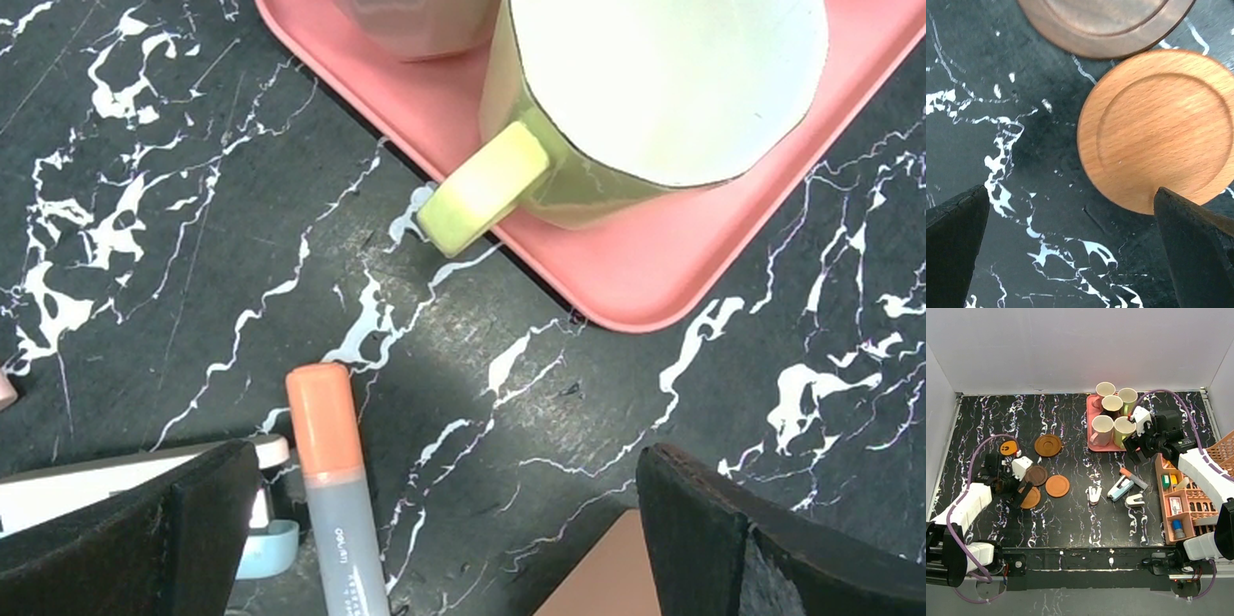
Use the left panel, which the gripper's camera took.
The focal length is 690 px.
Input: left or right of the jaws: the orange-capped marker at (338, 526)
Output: left
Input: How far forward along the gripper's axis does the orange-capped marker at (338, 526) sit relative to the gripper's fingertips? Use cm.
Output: 4.2 centimeters
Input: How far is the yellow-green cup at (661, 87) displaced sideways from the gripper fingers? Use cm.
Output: right: 5.4 centimeters
